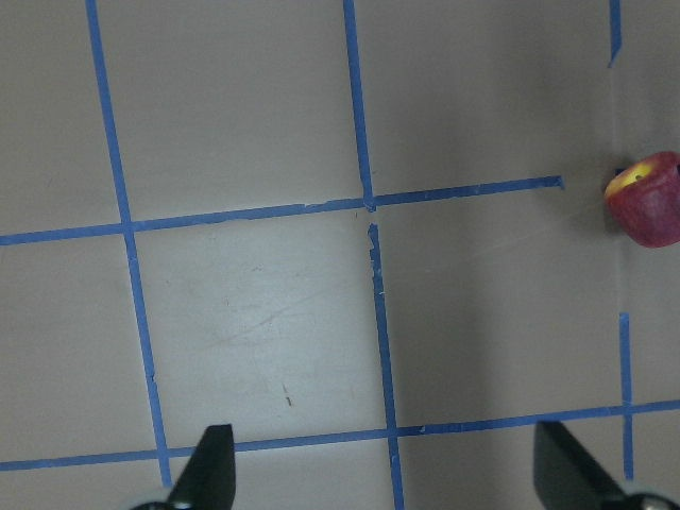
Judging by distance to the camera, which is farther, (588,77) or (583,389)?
(583,389)

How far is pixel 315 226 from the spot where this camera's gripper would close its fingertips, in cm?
33.4

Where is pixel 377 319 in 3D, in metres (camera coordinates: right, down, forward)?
(0.035, 0.062, 0.492)

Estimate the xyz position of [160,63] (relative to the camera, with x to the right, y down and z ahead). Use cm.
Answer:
(-17.1, -18.2, 46.2)

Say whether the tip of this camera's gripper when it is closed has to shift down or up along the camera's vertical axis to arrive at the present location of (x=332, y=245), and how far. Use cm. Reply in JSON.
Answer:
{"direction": "up", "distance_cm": 6.8}

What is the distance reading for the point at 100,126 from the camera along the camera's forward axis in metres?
0.47

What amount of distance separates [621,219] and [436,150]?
6.88 inches

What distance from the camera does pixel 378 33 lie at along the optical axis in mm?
456

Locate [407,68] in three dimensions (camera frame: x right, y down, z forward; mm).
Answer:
(60, -176, 460)

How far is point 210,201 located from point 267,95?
115 mm

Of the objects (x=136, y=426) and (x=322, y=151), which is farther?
(x=136, y=426)

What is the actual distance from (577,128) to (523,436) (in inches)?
12.21

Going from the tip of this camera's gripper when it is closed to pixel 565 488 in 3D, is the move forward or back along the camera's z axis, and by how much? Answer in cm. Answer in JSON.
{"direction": "back", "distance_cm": 3.7}

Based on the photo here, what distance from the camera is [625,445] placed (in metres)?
0.50

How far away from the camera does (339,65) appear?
46.0 centimetres

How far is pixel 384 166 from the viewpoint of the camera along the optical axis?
0.47m

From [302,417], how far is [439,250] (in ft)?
0.72

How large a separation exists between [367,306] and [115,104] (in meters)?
0.31

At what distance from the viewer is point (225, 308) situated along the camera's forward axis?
0.49 meters

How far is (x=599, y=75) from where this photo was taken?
1.500 ft

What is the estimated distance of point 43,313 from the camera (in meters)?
0.50

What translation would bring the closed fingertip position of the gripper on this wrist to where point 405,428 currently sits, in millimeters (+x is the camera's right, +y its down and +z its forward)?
(52, 119, 346)

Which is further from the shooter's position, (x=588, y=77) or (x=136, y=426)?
(x=136, y=426)

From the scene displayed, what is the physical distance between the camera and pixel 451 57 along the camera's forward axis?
0.46m

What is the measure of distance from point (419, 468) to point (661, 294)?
0.977 feet
